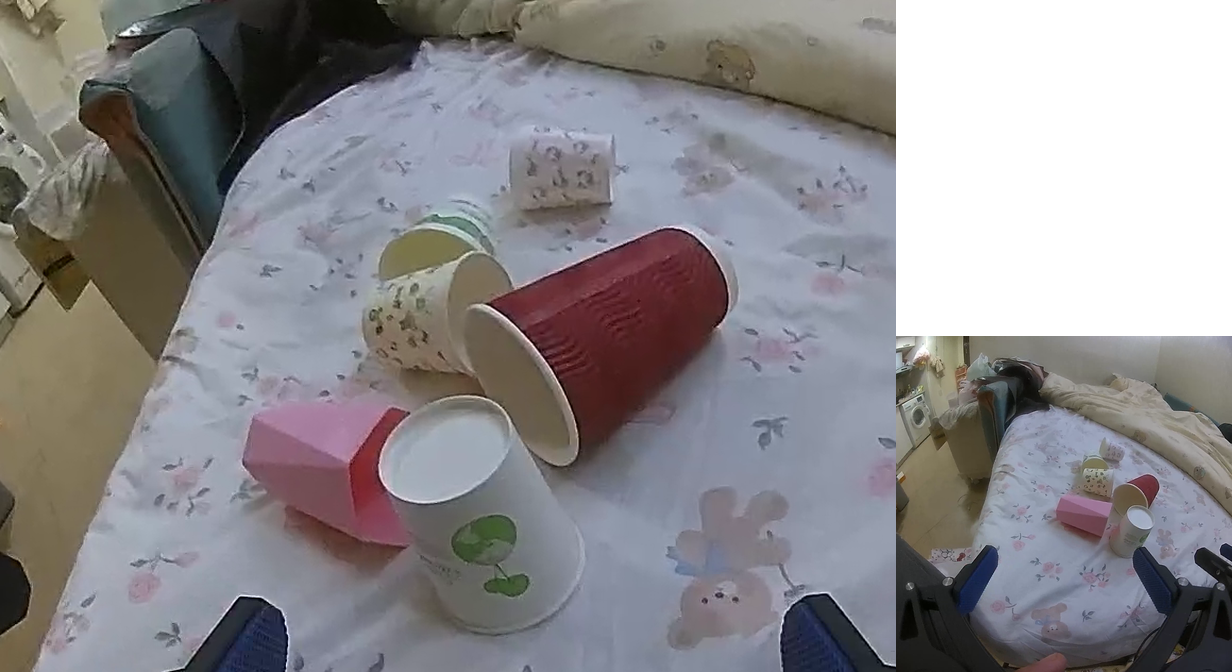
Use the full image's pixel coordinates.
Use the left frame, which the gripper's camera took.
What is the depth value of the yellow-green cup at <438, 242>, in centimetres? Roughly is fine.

37

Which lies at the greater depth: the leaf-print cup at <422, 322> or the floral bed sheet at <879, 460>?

leaf-print cup

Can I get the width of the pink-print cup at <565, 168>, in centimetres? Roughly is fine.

8

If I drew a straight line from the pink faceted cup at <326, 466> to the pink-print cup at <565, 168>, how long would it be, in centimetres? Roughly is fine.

28

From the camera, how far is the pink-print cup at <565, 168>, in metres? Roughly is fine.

0.44

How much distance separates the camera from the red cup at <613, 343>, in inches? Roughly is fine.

11

